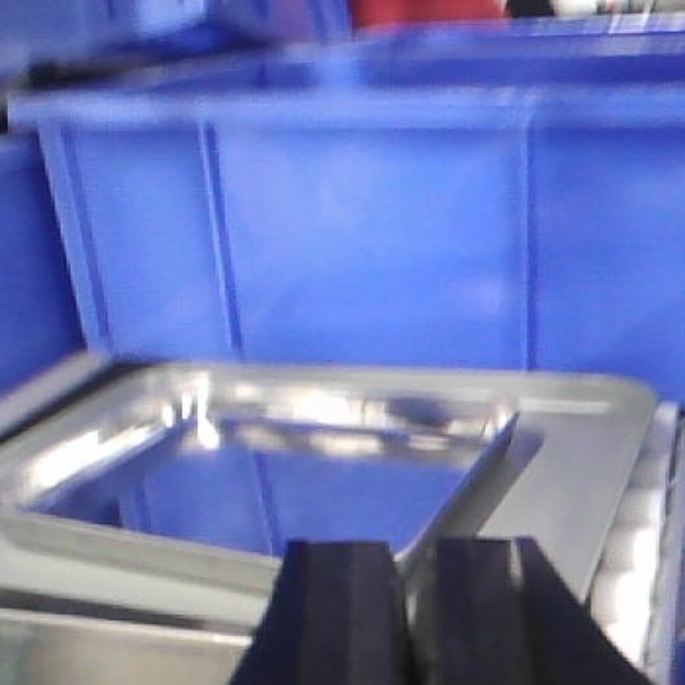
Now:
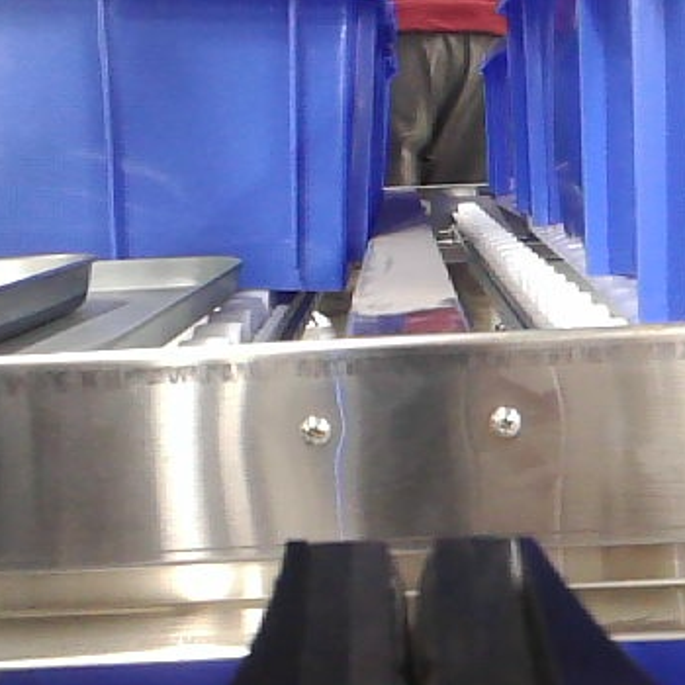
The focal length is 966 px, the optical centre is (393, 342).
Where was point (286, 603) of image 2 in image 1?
on the gripper
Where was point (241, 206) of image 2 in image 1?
[654, 327]
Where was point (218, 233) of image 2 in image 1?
[627, 352]
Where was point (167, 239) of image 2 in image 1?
[575, 355]
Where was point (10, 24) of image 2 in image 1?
[437, 155]
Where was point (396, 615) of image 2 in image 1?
on the gripper
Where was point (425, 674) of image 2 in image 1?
on the gripper
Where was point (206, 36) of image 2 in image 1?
[632, 163]
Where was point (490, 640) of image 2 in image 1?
on the gripper
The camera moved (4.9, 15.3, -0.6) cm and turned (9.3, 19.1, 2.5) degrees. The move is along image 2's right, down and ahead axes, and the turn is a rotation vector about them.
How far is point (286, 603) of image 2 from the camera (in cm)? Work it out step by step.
Match in image 1: it moves with the camera, so can't triangulate
Estimated depth: about 9.9 cm
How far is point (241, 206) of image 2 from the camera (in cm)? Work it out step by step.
Match in image 1: (654, 327)
Lens distortion: small
With the camera's turn undone = (654, 327) rotated by (-9.3, -19.1, -2.5) degrees = (329, 480)
Disparity in y = 480 - 206 = 274 px
Pixels from centre = 480 - 342 = 138 px
Depth = (focal length * move down - pixels from centre * move ahead) / disparity = (966 * 15.3 - 138 * (-0.6)) / 274 = (14779.8 - (-82.8)) / 274 = 14862.6 / 274 = 54.2 cm
